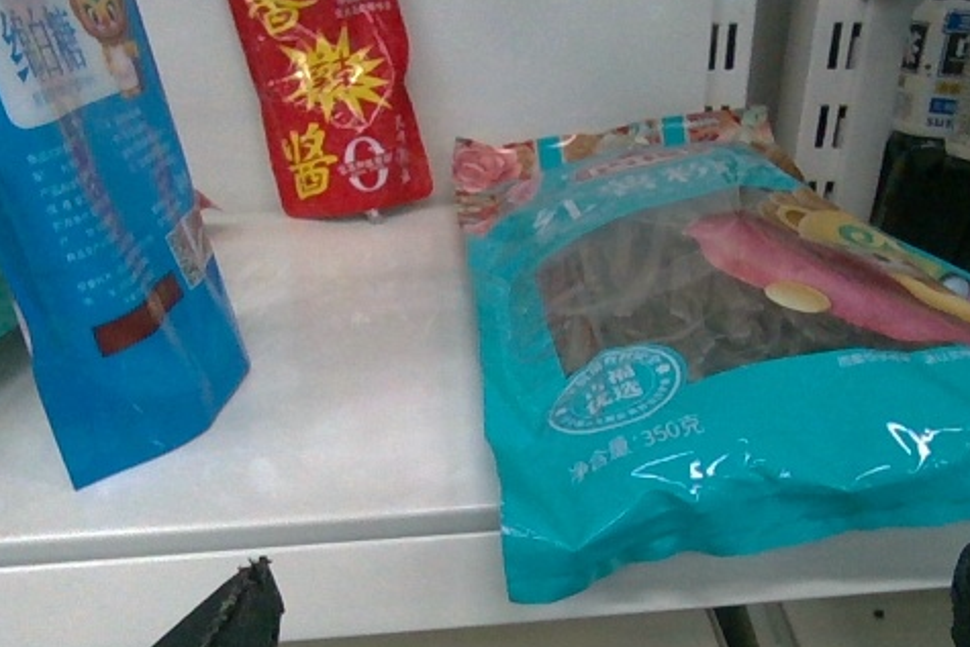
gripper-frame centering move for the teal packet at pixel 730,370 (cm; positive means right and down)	(4.8, 4.1)
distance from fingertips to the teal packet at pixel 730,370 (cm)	15.3
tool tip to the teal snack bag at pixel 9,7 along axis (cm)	15.9
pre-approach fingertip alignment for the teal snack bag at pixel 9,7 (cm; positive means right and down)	(-14.3, -5.5)
